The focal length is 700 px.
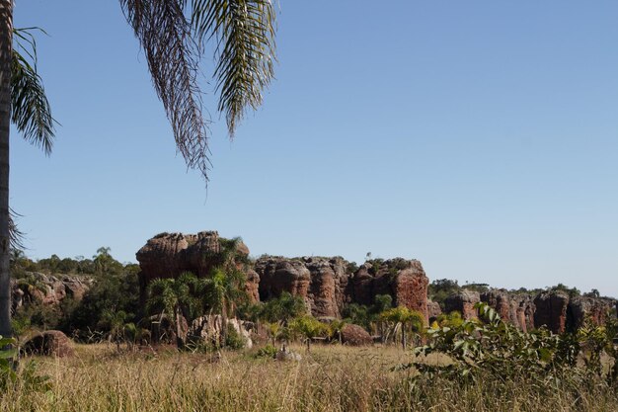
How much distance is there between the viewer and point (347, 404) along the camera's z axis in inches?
238

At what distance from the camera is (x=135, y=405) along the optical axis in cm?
591

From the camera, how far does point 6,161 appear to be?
791 cm

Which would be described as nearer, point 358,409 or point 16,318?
point 358,409

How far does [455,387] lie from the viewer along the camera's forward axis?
20.6 feet

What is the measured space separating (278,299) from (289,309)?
7.24 feet

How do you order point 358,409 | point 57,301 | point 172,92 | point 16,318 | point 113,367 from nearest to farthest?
point 358,409, point 113,367, point 172,92, point 16,318, point 57,301

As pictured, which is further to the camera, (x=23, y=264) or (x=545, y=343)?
(x=23, y=264)

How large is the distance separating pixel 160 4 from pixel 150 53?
1.98ft

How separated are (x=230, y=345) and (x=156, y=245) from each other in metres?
19.0

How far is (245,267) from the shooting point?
149 feet

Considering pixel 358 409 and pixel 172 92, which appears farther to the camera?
pixel 172 92

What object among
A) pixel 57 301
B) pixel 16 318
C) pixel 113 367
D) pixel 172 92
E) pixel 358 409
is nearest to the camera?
pixel 358 409

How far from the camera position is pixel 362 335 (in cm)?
4003

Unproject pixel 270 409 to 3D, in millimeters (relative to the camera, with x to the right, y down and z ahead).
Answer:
(-316, 1647, 5656)

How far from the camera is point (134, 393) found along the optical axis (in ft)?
19.4

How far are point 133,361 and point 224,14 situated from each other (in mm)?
4026

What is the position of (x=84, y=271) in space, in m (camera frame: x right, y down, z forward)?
(-25.06, 7.27, 77.94)

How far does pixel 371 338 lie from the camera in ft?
131

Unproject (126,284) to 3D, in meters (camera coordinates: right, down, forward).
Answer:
(-14.17, 6.07, 54.34)

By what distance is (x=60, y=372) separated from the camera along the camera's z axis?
6.46 m

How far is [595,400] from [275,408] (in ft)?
8.78

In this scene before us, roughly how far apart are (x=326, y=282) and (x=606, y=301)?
110 feet
